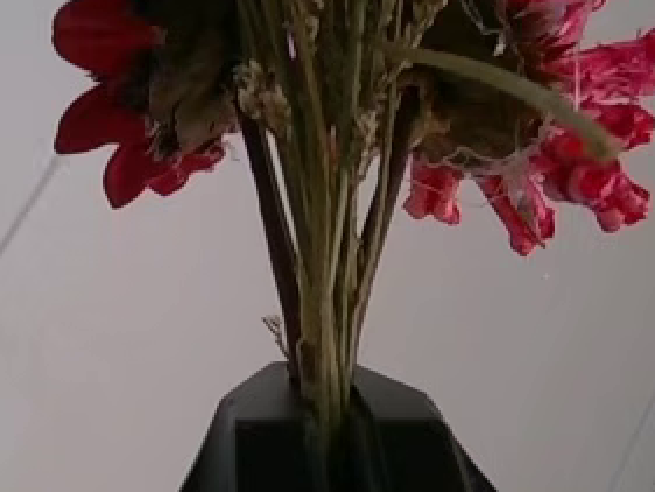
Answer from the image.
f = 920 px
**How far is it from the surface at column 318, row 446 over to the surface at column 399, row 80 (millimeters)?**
42

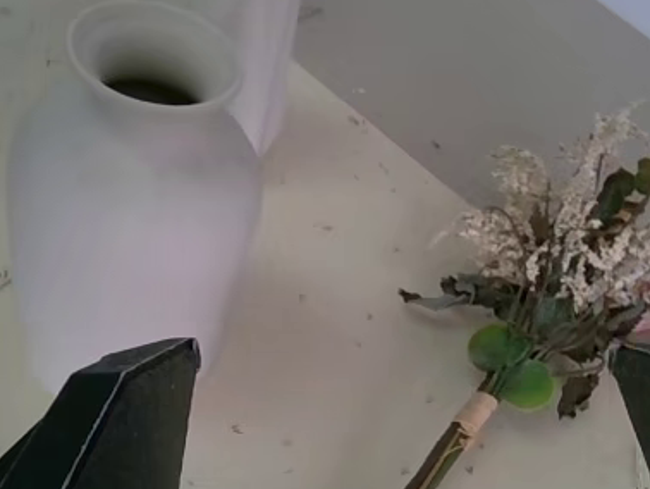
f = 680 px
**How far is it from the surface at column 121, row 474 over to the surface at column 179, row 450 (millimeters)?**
26

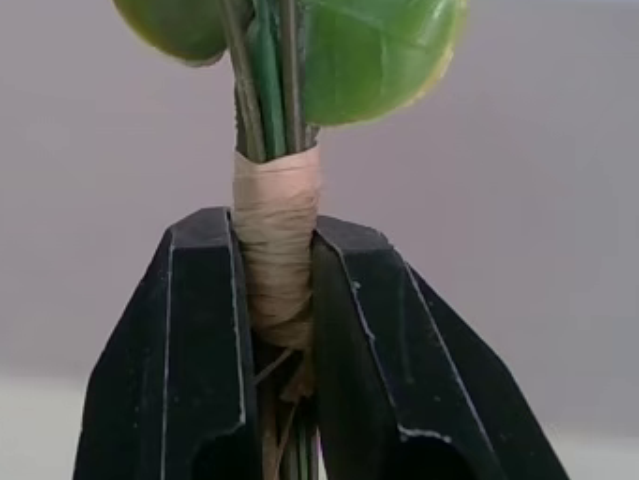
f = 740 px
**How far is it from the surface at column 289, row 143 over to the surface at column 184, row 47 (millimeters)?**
18

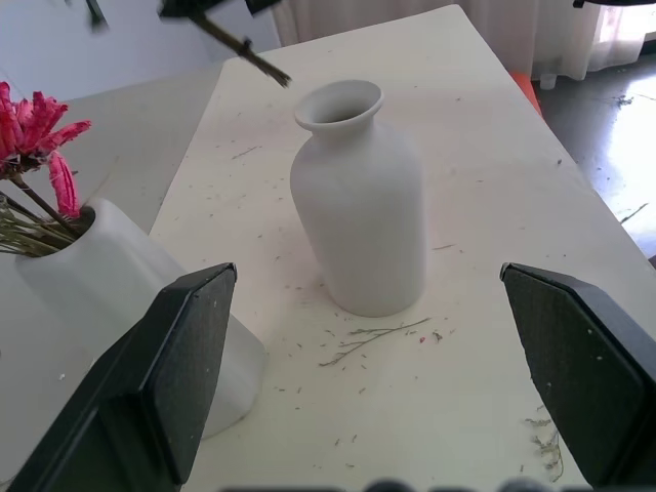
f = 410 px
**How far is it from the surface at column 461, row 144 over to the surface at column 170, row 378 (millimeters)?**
380

